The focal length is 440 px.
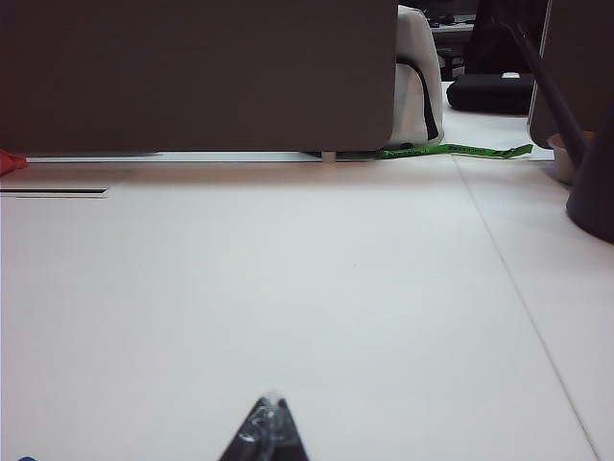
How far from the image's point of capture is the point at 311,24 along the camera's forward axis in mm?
624

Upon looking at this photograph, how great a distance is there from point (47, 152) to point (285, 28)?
474mm

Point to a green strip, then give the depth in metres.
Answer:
(451, 150), 0.746 metres

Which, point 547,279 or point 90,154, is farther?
point 90,154

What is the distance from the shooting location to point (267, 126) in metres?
0.70

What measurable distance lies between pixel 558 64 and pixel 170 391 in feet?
2.12

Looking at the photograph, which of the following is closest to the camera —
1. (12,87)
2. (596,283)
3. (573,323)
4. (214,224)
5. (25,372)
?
(25,372)

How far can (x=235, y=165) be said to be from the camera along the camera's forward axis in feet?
2.42

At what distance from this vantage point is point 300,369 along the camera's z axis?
1.049ft

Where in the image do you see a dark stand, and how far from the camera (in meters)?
(595, 192), 0.474 meters

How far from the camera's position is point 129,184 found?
674mm

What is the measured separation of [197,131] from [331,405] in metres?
0.55

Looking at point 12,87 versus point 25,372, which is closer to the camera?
point 25,372

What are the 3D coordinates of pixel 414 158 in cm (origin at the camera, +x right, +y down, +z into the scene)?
(17.1, -11.7, 73.0)

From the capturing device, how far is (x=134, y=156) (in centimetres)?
80.3

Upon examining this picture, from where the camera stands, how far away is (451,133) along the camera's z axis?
0.85 meters

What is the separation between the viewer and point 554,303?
37.5 cm

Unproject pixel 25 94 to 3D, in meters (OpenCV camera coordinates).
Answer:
(-0.472, -0.221, 0.719)

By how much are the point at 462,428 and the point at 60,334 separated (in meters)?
0.32
